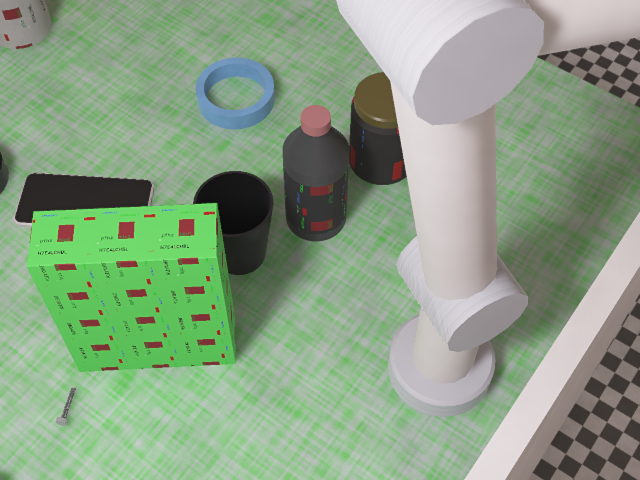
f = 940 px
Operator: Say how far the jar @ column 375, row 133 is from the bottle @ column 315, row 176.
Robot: 4.1 inches
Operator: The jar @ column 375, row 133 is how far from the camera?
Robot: 40.2 inches
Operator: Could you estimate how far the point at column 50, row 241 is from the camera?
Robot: 31.9 inches
